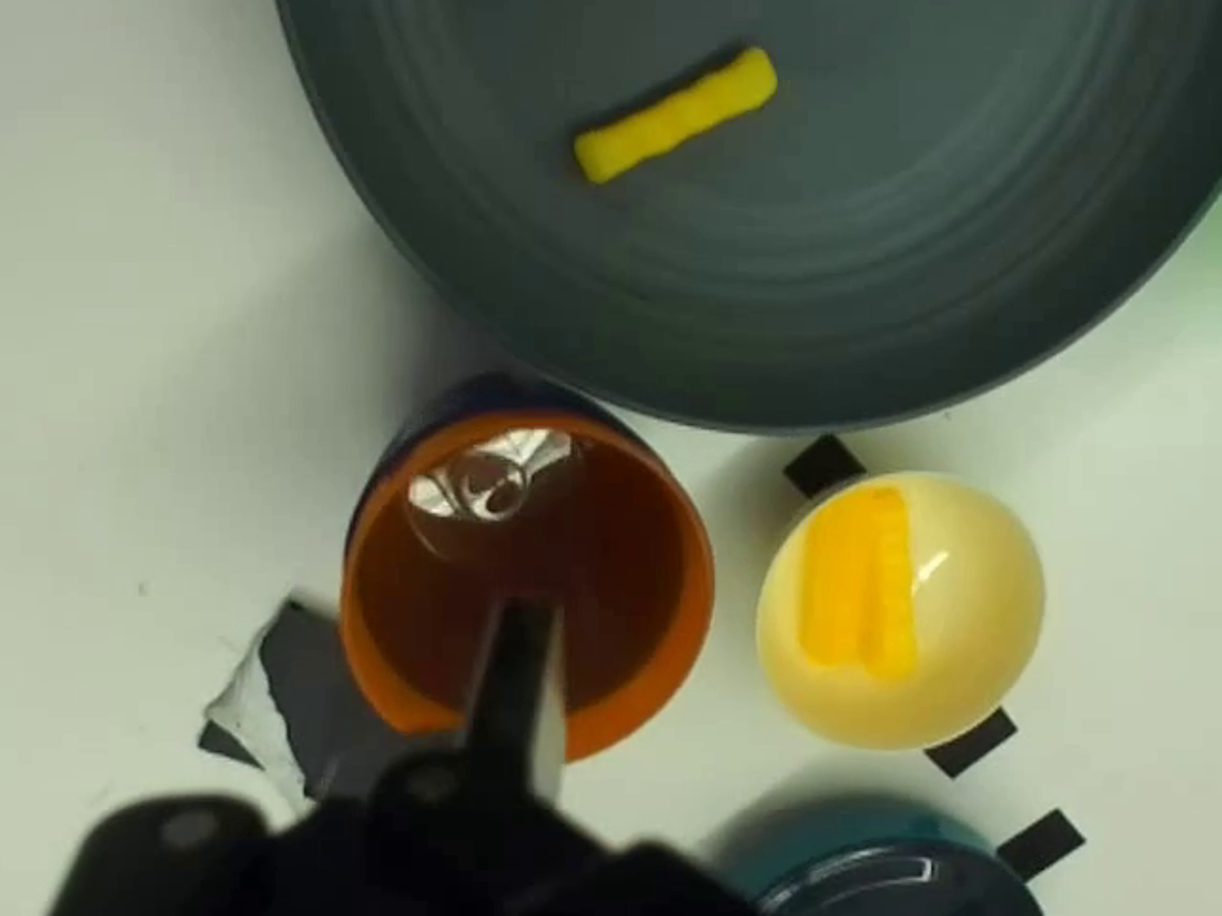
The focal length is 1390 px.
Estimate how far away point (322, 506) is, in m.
0.377
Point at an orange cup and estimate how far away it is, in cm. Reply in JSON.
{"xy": [525, 504], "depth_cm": 34.7}
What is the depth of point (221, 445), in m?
0.367
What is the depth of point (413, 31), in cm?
32.9
